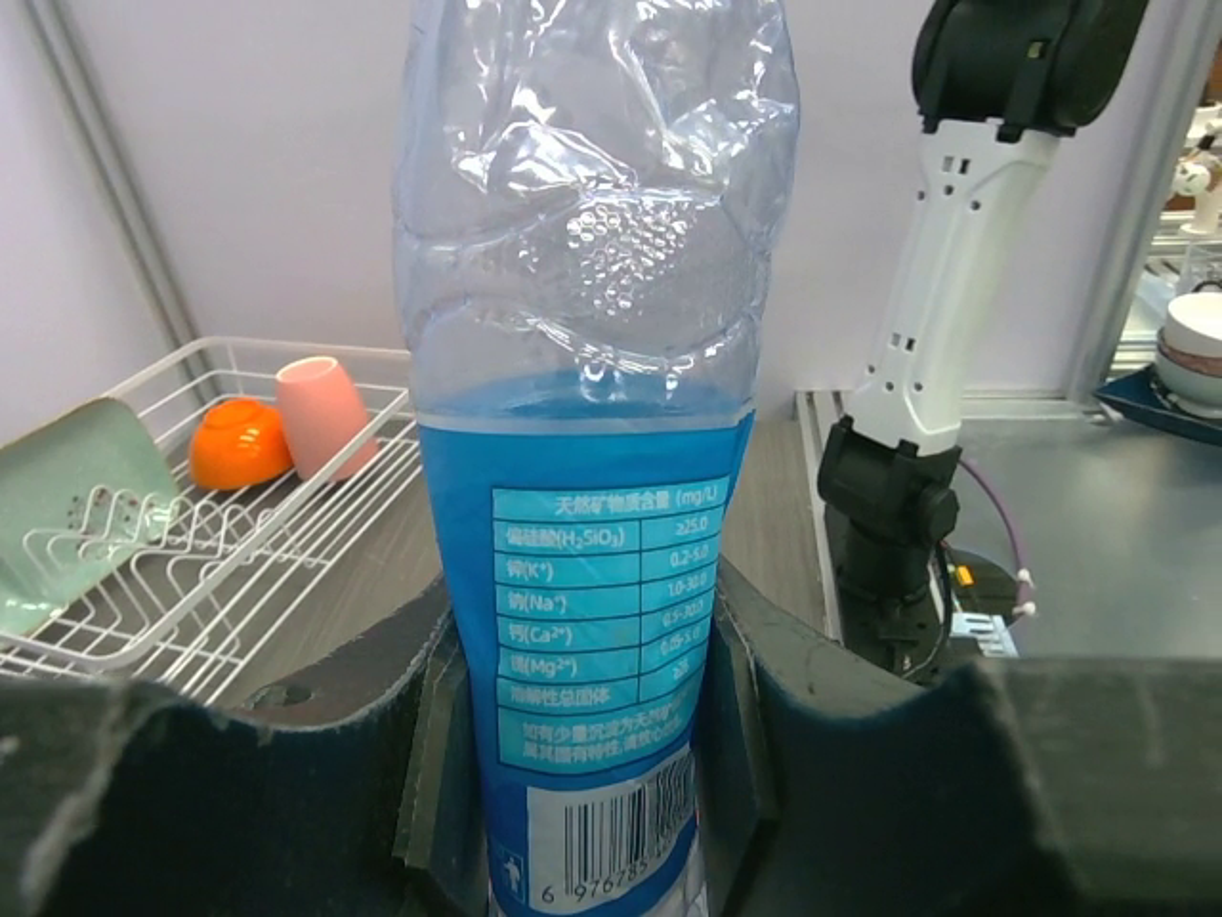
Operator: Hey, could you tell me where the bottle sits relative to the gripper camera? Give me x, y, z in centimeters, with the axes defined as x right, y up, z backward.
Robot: (-0.2, 3.2, -8.3)
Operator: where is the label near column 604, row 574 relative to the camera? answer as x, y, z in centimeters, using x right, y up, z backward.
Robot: (-0.1, -1.2, -8.3)
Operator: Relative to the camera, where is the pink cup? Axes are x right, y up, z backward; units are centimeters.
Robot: (-27.2, 5.6, -69.5)
